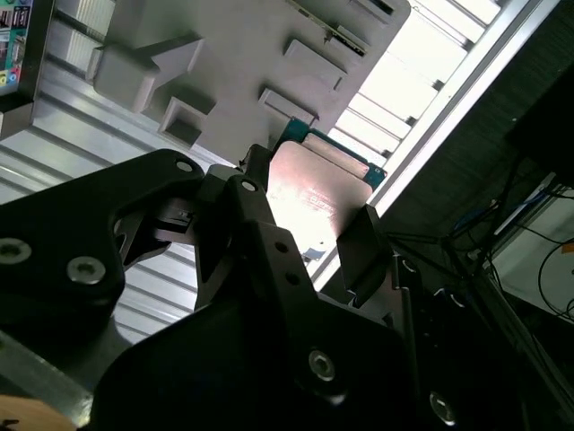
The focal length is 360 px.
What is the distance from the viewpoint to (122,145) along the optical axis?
370 millimetres

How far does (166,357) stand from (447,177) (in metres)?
1.38

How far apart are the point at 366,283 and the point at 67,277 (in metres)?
0.10

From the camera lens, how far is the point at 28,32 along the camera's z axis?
0.30 metres

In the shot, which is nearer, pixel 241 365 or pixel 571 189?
pixel 241 365

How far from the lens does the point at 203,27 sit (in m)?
0.31

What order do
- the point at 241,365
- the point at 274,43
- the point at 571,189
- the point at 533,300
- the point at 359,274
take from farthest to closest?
1. the point at 533,300
2. the point at 571,189
3. the point at 274,43
4. the point at 359,274
5. the point at 241,365

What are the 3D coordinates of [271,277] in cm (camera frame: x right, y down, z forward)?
(-0.3, 1.4, 7.8)

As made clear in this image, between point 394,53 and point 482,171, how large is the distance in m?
1.13

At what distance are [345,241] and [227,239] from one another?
6.4 cm

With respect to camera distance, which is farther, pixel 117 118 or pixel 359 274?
pixel 117 118

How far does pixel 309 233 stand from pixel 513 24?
29.4 centimetres

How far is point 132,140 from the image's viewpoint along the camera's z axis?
368 millimetres

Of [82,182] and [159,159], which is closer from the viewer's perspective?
[82,182]

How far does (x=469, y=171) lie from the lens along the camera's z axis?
4.189 ft

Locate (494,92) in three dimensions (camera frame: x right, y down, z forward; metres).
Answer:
(0.673, -0.389, 1.133)

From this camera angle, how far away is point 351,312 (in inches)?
3.44

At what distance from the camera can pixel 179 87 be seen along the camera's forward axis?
0.33 meters

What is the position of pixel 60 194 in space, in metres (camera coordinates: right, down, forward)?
(-0.050, -0.004, 0.078)

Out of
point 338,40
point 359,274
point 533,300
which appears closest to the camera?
point 359,274

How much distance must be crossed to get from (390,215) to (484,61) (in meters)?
1.09

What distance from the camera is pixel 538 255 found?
1289 mm

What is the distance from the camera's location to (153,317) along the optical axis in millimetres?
498
